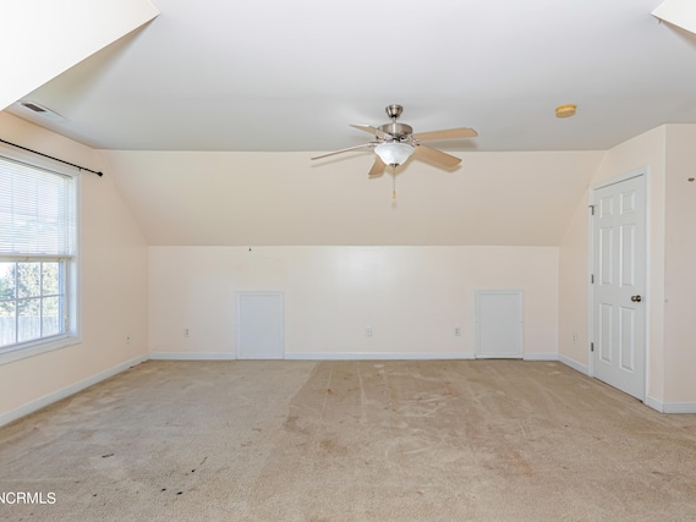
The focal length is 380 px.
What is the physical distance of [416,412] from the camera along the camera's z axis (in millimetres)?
3175

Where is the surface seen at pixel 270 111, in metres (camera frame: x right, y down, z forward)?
(-0.58, -1.12, 2.85)

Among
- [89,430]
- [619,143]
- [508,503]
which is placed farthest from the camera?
[619,143]

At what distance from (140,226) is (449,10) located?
425 centimetres

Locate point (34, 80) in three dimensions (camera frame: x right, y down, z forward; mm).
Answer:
(-1204, -696, 1433)

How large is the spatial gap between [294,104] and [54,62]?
1505 mm

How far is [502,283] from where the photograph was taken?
4964 mm

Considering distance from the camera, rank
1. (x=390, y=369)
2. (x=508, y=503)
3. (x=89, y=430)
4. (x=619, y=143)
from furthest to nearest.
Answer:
(x=390, y=369) → (x=619, y=143) → (x=89, y=430) → (x=508, y=503)

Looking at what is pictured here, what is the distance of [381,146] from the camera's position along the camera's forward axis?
2.54 m

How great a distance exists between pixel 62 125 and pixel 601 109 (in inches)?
167

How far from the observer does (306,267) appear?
4955 millimetres

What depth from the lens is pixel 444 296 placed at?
4.96 metres

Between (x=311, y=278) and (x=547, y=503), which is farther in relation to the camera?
(x=311, y=278)

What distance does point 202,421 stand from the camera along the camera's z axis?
297 centimetres

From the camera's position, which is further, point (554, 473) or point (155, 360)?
point (155, 360)

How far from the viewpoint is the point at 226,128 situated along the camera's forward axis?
10.6 feet

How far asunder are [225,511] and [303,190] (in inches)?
123

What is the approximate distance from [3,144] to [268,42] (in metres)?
2.38

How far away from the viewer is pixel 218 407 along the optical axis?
3263mm

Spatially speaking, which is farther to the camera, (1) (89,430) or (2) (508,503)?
(1) (89,430)

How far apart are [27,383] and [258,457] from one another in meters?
2.13

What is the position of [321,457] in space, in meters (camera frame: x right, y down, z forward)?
(-0.17, 1.25, 2.42)

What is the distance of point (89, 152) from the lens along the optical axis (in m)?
3.77
